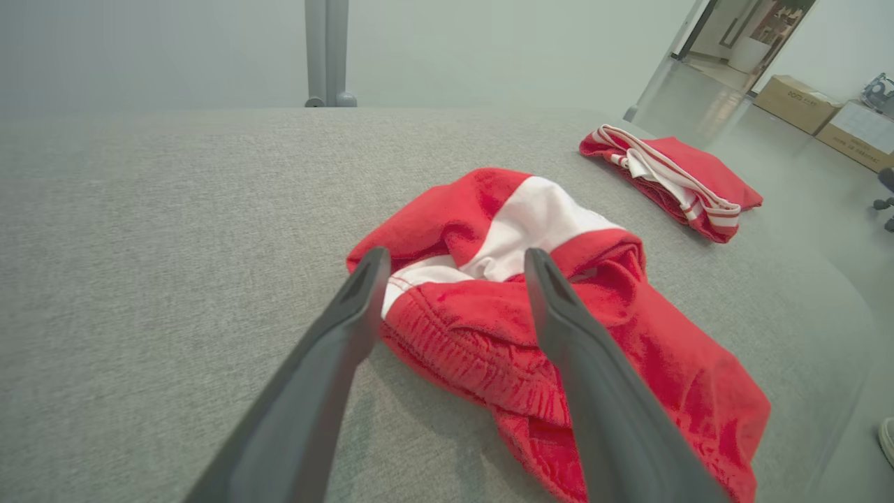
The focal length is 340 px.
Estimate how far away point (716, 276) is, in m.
0.295
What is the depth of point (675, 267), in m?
0.284
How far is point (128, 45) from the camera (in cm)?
46.0
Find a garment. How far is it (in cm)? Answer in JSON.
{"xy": [684, 179], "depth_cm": 32.8}
